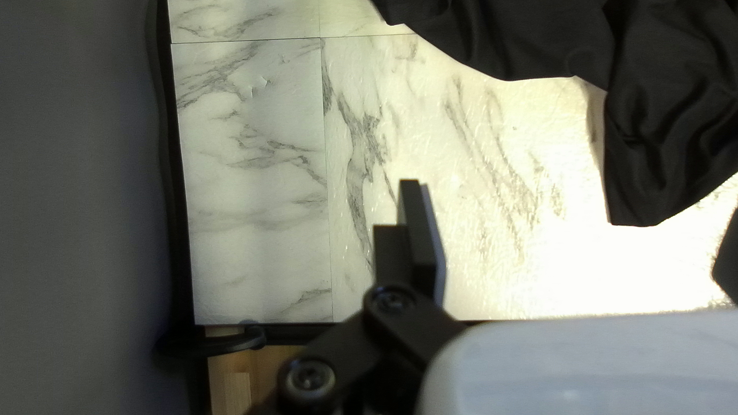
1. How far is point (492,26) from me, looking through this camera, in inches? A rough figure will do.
I'd say 21 inches.
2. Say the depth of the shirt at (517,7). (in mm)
The depth is 523 millimetres.
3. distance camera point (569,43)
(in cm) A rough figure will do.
53 centimetres, roughly.
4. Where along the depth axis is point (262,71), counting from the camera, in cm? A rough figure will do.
Roughly 55 centimetres.
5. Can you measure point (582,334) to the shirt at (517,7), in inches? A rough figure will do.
Somewhere around 20 inches.
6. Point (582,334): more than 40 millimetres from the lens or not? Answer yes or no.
Yes
